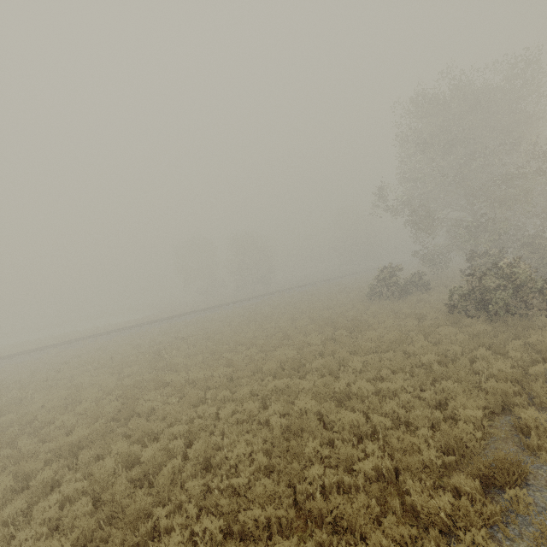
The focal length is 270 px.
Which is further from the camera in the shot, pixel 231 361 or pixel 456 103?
pixel 456 103

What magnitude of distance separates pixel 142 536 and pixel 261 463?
2490mm

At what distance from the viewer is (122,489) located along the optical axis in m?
5.93

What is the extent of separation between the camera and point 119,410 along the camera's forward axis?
10.8m

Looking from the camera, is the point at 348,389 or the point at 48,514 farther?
the point at 348,389

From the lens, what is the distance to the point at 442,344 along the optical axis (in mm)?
11594

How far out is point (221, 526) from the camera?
4.75m

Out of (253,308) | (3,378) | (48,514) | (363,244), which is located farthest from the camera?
(363,244)

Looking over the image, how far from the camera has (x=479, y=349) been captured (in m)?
9.55

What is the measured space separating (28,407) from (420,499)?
626 inches

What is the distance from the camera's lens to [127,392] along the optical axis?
11305mm

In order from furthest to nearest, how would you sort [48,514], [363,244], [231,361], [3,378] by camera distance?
[363,244], [3,378], [231,361], [48,514]

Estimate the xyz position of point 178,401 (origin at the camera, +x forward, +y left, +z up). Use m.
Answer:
(10.80, 3.76, -5.04)

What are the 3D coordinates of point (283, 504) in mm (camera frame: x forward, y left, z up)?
(4992, -179, -4220)

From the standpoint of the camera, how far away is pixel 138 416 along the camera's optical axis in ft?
34.1

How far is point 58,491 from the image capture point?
6875 mm

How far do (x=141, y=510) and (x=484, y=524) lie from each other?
20.2 feet

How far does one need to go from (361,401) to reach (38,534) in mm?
8194

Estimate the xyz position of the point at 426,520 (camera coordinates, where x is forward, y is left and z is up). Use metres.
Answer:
(4.63, -2.60, -4.19)

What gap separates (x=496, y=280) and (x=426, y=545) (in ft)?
41.3

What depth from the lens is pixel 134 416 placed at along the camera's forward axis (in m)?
9.84

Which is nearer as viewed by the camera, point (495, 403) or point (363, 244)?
point (495, 403)
